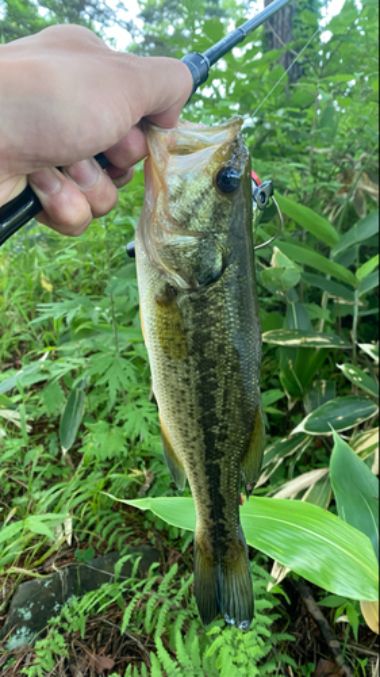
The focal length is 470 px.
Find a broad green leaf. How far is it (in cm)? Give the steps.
Location: (294, 540)
Endpoints: (107, 494), (375, 568)
Size in the image = sqrt((375 - 107)^2 + (568 - 494)^2) = 278 px
True size ≈ 17.2 cm
Distance from the camera = focal length * true size / size in the image = 470 * 17.2 / 278 = 29.1 cm
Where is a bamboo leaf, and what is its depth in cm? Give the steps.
Location: (354, 492)
Endpoints: (334, 432), (377, 558)
Size in the image = sqrt((377 - 334)^2 + (558 - 432)^2) = 133 px
True size ≈ 9.9 cm
Distance from the camera = focal length * true size / size in the image = 470 * 9.9 / 133 = 35.0 cm
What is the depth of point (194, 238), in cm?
24.8
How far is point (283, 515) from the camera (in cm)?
30.9
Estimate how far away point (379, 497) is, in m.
0.35
